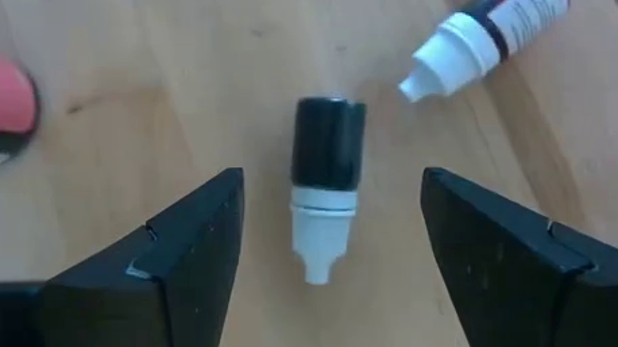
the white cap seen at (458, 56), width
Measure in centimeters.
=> 1.5 cm
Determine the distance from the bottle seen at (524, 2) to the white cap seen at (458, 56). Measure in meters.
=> 0.020 m
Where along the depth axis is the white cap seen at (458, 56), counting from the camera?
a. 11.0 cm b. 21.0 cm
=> a. 11.0 cm
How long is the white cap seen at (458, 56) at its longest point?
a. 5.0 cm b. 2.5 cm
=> b. 2.5 cm
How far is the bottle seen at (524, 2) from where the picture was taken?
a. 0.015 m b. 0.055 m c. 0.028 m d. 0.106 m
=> d. 0.106 m
